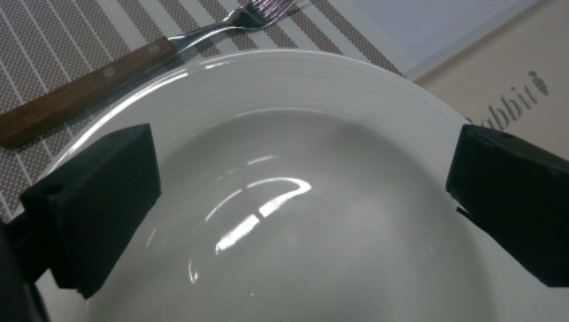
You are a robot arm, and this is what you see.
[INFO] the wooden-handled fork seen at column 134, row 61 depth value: 16.3 cm.
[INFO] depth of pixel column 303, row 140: 14.5 cm.
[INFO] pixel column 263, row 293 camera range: 12.6 cm.
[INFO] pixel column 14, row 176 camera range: 14.4 cm.
